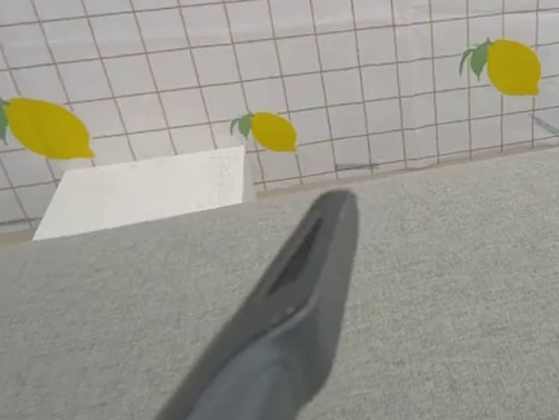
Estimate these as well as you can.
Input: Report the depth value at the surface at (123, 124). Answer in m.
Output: 0.869 metres
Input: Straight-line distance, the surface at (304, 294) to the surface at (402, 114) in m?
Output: 0.809 metres
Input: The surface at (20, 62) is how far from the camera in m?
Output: 0.821 metres
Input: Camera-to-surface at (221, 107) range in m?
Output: 0.858 metres
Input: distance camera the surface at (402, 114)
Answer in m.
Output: 0.868 metres
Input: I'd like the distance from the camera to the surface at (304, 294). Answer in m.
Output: 0.089 metres
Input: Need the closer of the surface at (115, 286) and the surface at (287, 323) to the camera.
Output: the surface at (287, 323)
